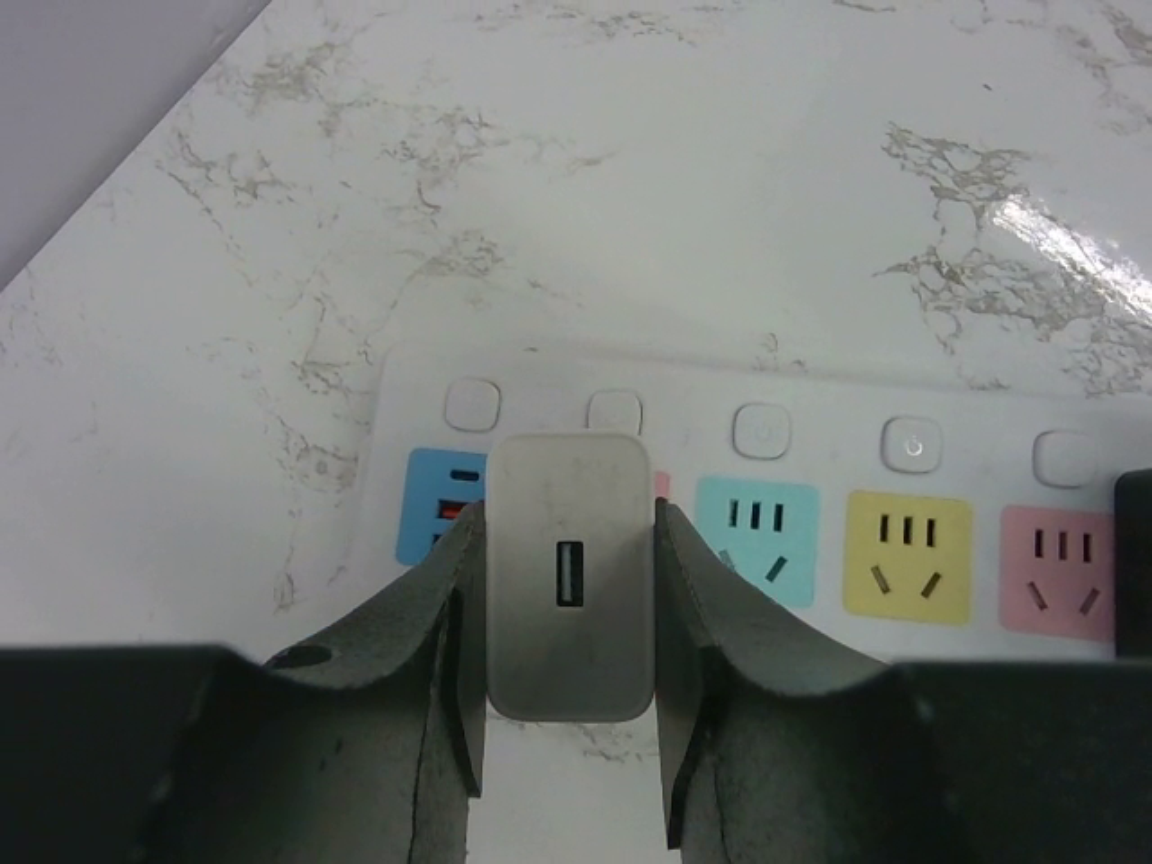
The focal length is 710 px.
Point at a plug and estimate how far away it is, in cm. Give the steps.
Pixel: (569, 508)
Edges: (570, 434), (570, 720)
Span in pixels = 720 − 434 = 286 px
Physical span ≈ 5.2 cm
Distance = focal length × physical span / span in pixels = 710 × 5.2 / 286 = 12.9 cm
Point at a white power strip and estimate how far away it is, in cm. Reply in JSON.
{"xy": [965, 499], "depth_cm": 22.3}
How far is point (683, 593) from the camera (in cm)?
10.1
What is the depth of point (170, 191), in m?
0.26
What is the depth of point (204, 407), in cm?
24.5
